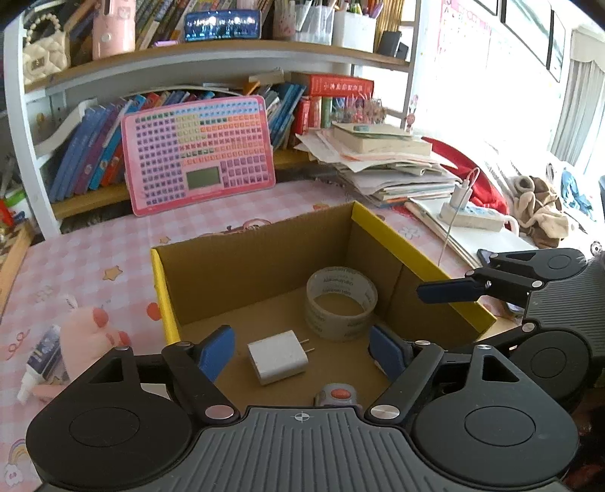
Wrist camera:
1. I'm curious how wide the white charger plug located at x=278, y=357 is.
around 5.2 cm
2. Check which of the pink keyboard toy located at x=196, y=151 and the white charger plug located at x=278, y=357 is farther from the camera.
the pink keyboard toy
